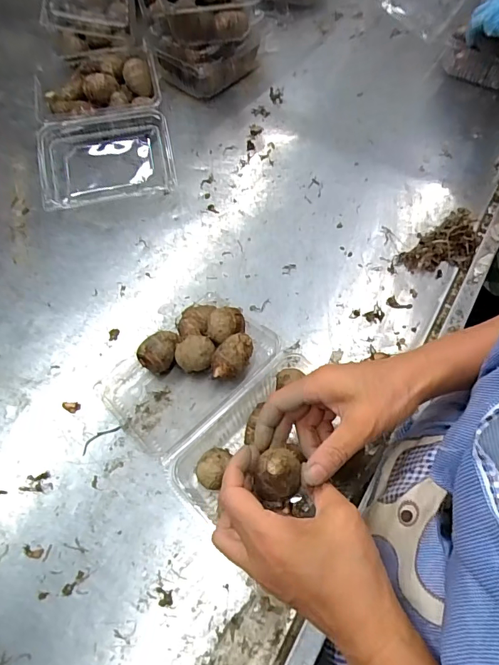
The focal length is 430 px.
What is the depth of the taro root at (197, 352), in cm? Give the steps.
Edge pixels: (174, 353), (214, 353)
Physical size ≈ 4.2 cm
Size in the image = 214 - 174 = 40 px
Depth = focal length · physical size / size in the image = 430 · 4.2 / 40 = 45.1 cm
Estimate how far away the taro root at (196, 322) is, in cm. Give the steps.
Edge pixels: (179, 336), (215, 306)
Physical size ≈ 5.1 cm
Size in the image = √((215 - 179)² + (336 - 306)²) = 47 px
Depth = focal length · physical size / size in the image = 430 · 5.1 / 47 = 46.7 cm
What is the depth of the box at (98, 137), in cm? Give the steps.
Edge pixels: (141, 49), (164, 193)
Physical size ≈ 20.5 cm
Size in the image = √((164 - 141)² + (193 - 49)²) = 146 px
Depth = focal length · physical size / size in the image = 430 · 20.5 / 146 = 60.4 cm
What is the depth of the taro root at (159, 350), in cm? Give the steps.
Edge pixels: (159, 330), (159, 375)
Physical size ≈ 4.8 cm
Size in the image = 375 - 330 = 45 px
Depth = focal length · physical size / size in the image = 430 · 4.8 / 45 = 45.9 cm
